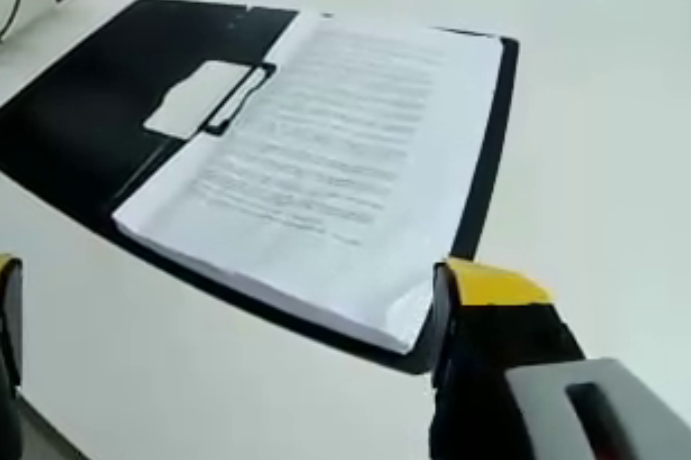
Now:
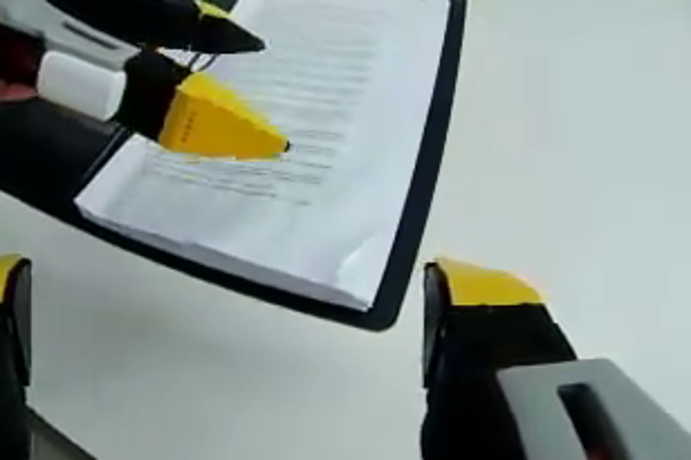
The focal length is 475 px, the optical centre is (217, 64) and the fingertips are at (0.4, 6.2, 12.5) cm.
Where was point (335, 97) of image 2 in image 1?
[387, 134]
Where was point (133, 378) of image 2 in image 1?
[161, 401]
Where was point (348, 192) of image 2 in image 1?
[397, 235]
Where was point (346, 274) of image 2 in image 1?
[392, 319]
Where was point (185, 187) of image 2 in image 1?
[229, 213]
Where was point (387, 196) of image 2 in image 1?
[434, 243]
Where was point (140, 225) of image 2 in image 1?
[181, 247]
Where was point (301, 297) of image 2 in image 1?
[343, 336]
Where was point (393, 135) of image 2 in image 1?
[443, 180]
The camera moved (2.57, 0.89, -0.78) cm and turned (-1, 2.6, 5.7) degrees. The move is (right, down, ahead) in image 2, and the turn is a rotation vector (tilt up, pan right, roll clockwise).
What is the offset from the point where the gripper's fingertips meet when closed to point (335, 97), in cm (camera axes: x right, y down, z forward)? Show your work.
Match in image 1: (387, 134)
Lens distortion: too large to triangulate
Depth ~ 34.1 cm
Right of the camera = (x - centre x) * depth / focal length = (335 - 217) * 34.1 / 475 = 8.5 cm
Down from the camera = (y - centre y) * depth / focal length = (97 - 64) * 34.1 / 475 = 2.4 cm
Offset = (right, down, depth) - fingertips = (8.5, 2.4, 34.1) - (0.4, 6.2, 12.5) = (8.1, -3.8, 21.6) cm
Between the fingers? no
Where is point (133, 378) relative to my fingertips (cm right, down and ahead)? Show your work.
Match in image 1: (161, 401)
Lens distortion: too large to triangulate
Depth ~ 22.0 cm
Right of the camera ~ -4.7 cm
Down from the camera ~ 17.5 cm
Offset = (right, down, depth) - fingertips = (-4.7, 17.5, 22.0) - (0.4, 6.2, 12.5) = (-5.1, 11.3, 9.5) cm
Between the fingers? no
